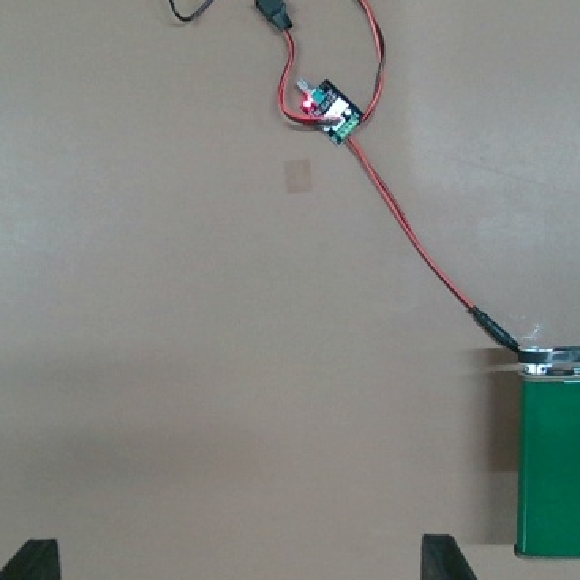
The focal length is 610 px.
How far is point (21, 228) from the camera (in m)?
0.571
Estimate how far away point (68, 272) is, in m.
0.573
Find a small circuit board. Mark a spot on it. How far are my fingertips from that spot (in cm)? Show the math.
Where the fingertips would meet: at (244, 551), depth: about 16.4 cm
Small circuit board: at (326, 103), depth: about 54.1 cm
Ahead = object depth - fingertip depth = 54.1 - 16.4 = 37.7 cm
Right of the fingertips: about 4.9 cm
Down from the fingertips: about -25.4 cm
Distance = sqrt(ahead^2 + right^2 + down^2) = sqrt(37.7^2 + 4.9^2 + (-25.4)^2) = 45.7 cm
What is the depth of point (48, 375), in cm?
58.3
